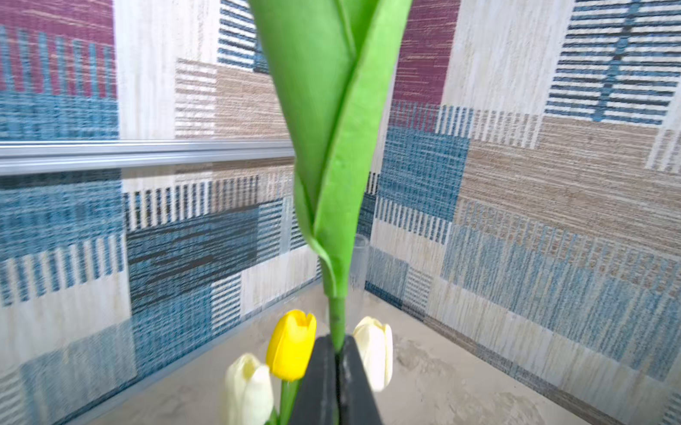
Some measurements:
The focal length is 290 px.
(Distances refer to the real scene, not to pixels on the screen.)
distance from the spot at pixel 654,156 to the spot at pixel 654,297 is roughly 9.0 in
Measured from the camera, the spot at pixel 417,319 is 33.0 in away.
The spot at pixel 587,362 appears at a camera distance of 24.0 in.
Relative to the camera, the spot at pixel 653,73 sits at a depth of 18.1 in.
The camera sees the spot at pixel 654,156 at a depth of 19.0 in.
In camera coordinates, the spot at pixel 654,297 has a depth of 20.7 in.
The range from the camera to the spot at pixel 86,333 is 17.8 in.
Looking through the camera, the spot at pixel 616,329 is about 22.3 in away.
